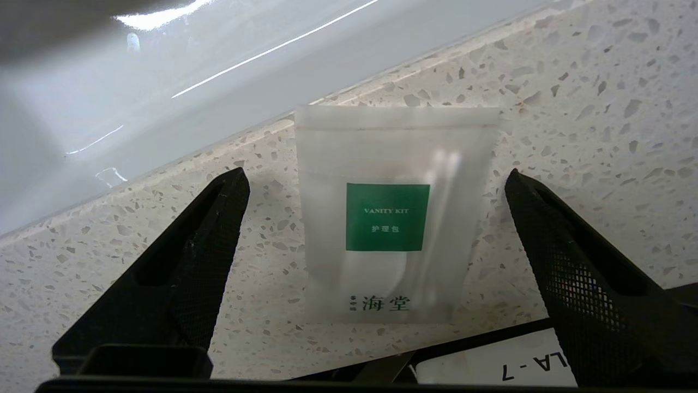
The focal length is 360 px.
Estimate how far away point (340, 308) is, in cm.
16.0
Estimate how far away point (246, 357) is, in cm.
18.4
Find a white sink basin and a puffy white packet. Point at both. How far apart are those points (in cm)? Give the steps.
White sink basin: pixel (139, 82), depth ≈ 24.7 cm
Puffy white packet: pixel (393, 161), depth ≈ 12.5 cm
Gap across the image ≈ 17.6 cm
Depth gap = 24.7 - 12.5 = 12.2 cm
Distance = sqrt(gap across the image^2 + depth gap^2) = sqrt(17.6^2 + 12.2^2) = 21.4 cm
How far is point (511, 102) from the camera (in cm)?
11.7
